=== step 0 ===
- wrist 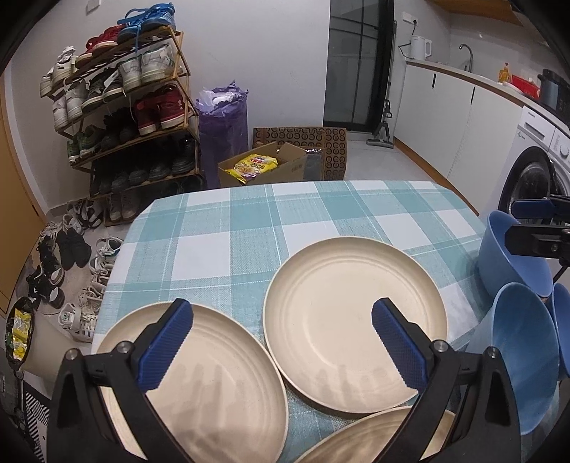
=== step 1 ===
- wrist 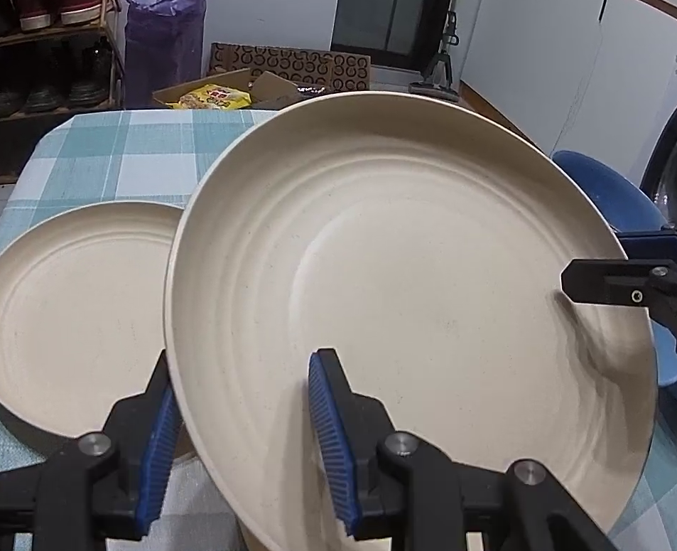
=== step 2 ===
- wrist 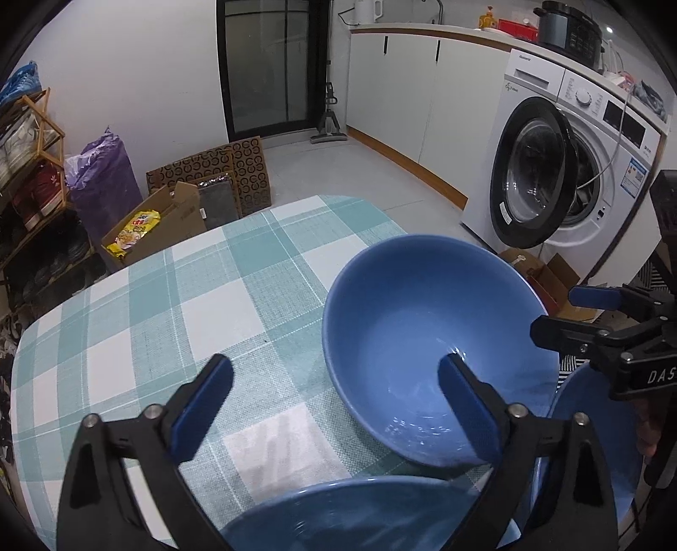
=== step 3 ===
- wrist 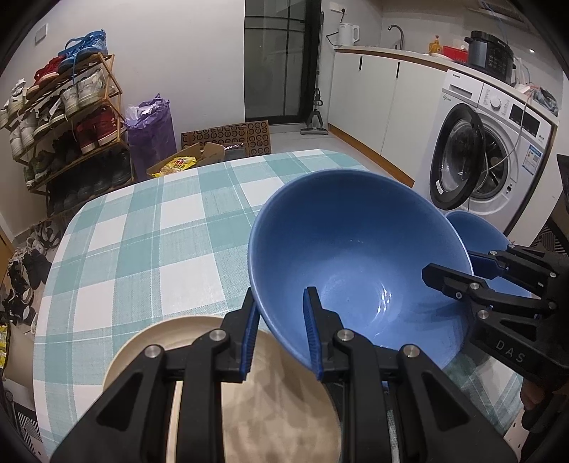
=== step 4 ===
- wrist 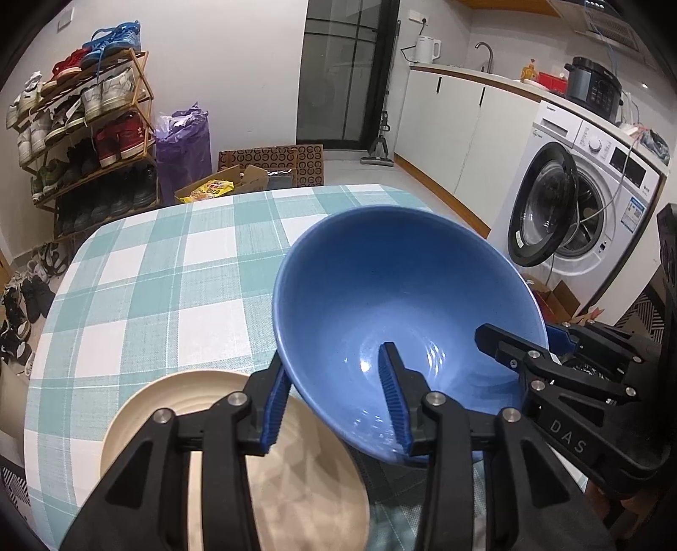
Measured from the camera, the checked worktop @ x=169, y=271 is 29.1 centimeters away.
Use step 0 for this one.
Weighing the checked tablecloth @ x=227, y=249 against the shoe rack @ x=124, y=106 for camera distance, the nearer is the checked tablecloth.
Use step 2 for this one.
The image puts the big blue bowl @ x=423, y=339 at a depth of 22.0 centimeters.
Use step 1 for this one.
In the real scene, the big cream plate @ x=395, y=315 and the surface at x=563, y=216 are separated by 10.6 centimeters, point to point.
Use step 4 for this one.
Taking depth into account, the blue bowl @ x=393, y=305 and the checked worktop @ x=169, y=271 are 28.1 centimeters apart.
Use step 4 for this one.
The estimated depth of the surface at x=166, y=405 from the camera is 15.6 centimeters.
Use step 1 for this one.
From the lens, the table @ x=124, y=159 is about 39.1 centimeters away.
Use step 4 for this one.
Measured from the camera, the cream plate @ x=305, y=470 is 14.6 centimeters away.
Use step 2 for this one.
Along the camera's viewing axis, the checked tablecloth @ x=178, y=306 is 24.6 centimeters out.
